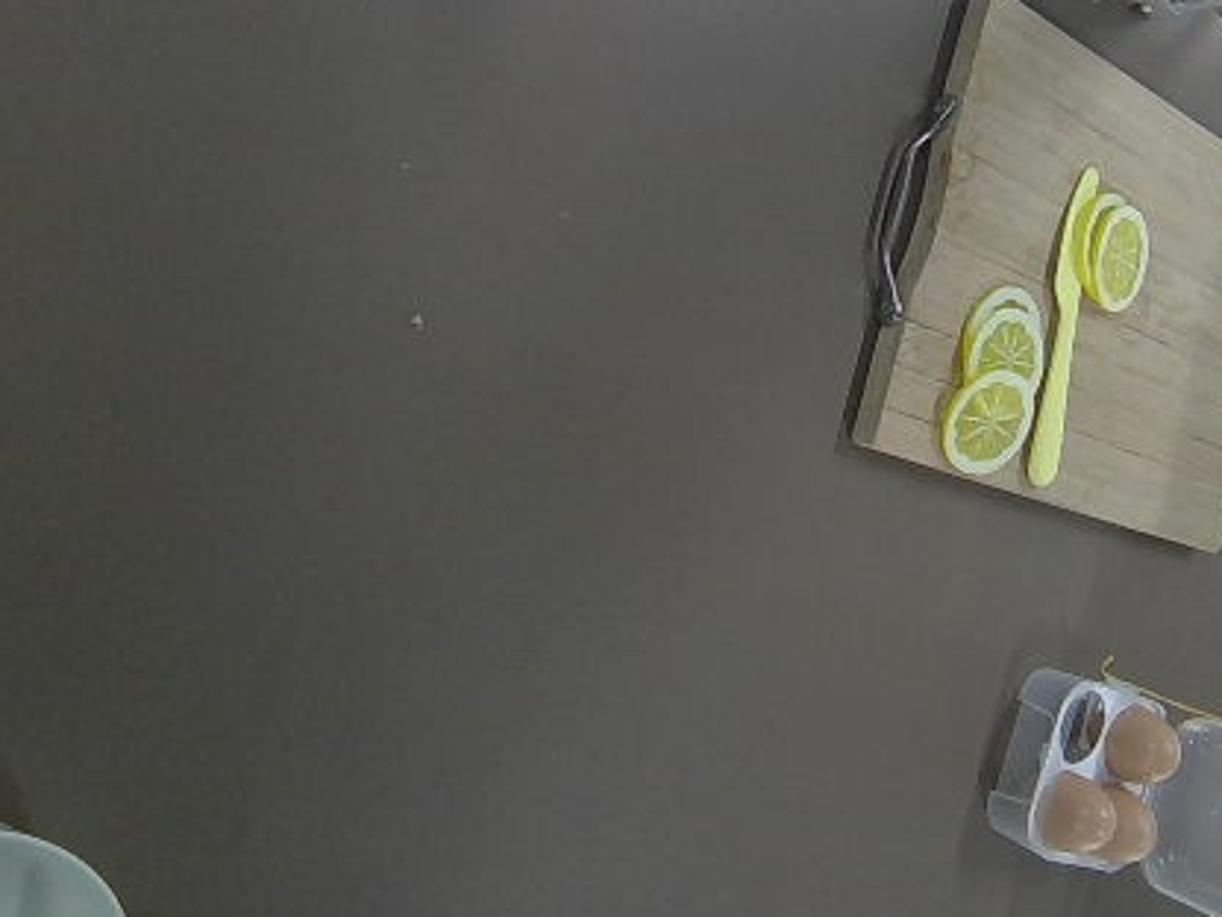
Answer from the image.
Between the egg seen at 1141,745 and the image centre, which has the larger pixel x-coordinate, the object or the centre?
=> the object
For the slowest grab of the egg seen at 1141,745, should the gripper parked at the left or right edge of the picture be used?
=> left
